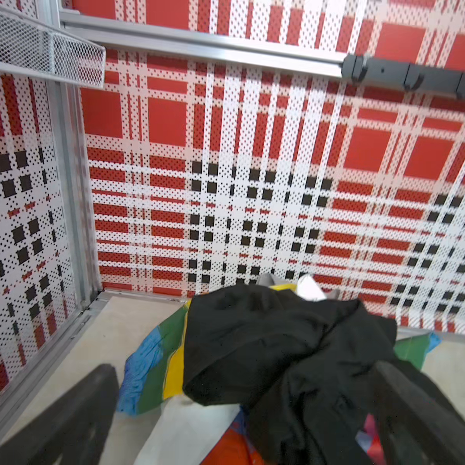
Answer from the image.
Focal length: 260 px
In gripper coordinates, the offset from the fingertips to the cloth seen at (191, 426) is 5 centimeters to the left, 19 centimeters down and 9 centimeters forward.
